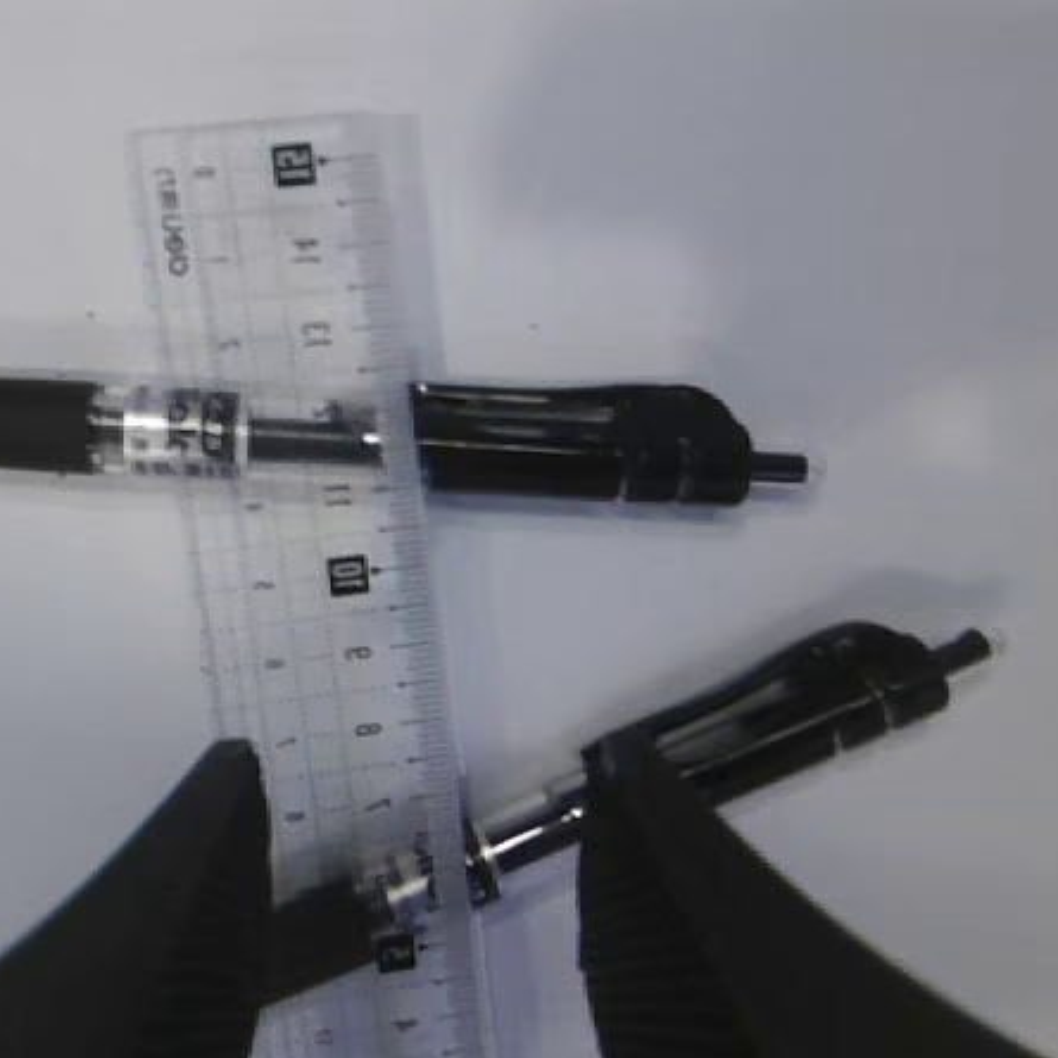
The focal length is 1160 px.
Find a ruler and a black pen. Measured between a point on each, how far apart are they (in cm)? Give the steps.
Ruler: at (267, 219), depth ≈ 14.7 cm
Black pen: at (605, 441), depth ≈ 15.1 cm
Offset in the image plane ≈ 5.1 cm
Depth offset = 15.1 - 14.7 = 0.4 cm
Distance = √(offset in the image plane² + depth offset²) = √(5.1² + 0.4²) = 5.1 cm
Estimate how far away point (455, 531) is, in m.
0.160
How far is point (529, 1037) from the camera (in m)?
0.169
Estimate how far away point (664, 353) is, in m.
0.160
